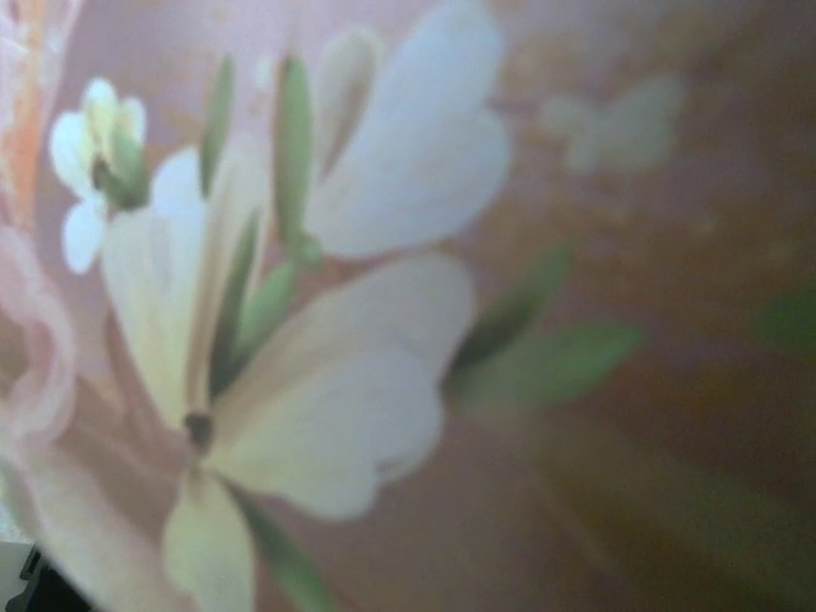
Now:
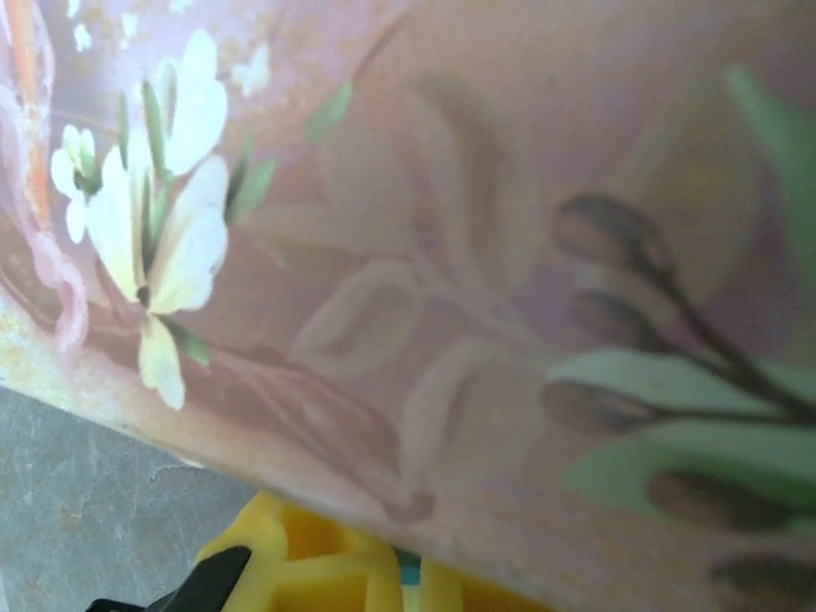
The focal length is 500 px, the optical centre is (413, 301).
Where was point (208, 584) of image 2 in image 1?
on the gripper
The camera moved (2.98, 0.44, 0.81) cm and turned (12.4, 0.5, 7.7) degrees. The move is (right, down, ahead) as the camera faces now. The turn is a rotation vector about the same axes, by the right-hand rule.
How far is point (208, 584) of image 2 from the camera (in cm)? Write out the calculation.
Match in image 1: it moves with the camera, so can't triangulate
Depth ≈ 5.6 cm
